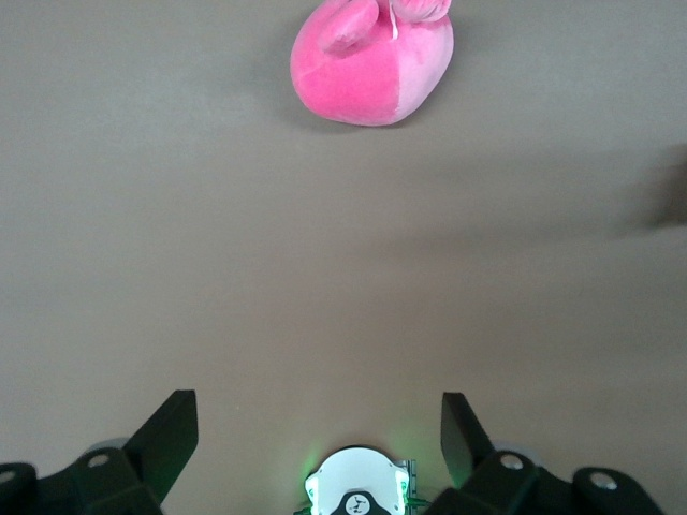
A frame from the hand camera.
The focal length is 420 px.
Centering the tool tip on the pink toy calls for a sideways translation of 3.3 cm right.
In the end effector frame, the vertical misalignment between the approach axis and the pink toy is 22.7 cm up.
